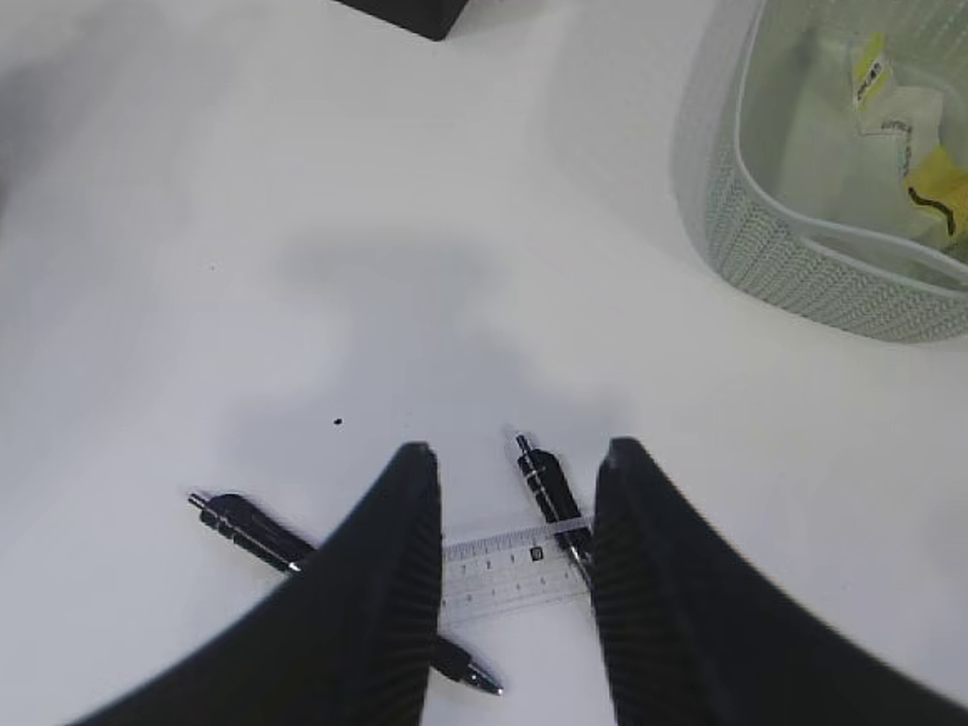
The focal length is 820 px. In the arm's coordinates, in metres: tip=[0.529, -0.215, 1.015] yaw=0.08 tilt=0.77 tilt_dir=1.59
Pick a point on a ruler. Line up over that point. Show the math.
Ruler: at (509, 571)
Going straight down, the gripper lands at: (476, 544)
Gap right in the picture ≈ 0.014 m
Gap up in the picture ≈ -0.011 m
Picture right, in the arm's axes = (cos(yaw), sin(yaw)) = (cos(0.08), sin(0.08)) = (0.997, 0.080)
Picture up, in the arm's axes = (-sin(yaw), cos(yaw)) = (-0.080, 0.997)
Move = gap right × picture right + gap up × picture up = 0.014 × (0.997, 0.080) + (-0.011) × (-0.080, 0.997) = (0.015, -0.010) m
Target = tip + move = (0.529, -0.215) + (0.015, -0.010) = (0.544, -0.225) m
Length of the move = √(0.015² + (-0.010)²) = 0.018 m
Already lined up (within 0.02 m)? 0.018 < 0.02, so yes
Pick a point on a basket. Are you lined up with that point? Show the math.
Basket: at (962, 7)
Going straight down, the gripper lands at: (476, 544)
Gap right in the picture ≈ 0.261 m
Gap up in the picture ≈ 0.272 m
Picture right, in the arm's axes = (cos(yaw), sin(yaw)) = (cos(0.08), sin(0.08)) = (0.997, 0.080)
Picture up, in the arm's axes = (-sin(yaw), cos(yaw)) = (-0.080, 0.997)
Move = gap right × picture right + gap up × picture up = 0.261 × (0.997, 0.080) + 0.272 × (-0.080, 0.997) = (0.238, 0.292) m
Target = tip + move = (0.529, -0.215) + (0.238, 0.292) = (0.767, 0.077) m
Length of the move = √(0.238² + 0.292²) = 0.377 m
Lined up (within 0.02 m)? 0.377 ≥ 0.02, so no
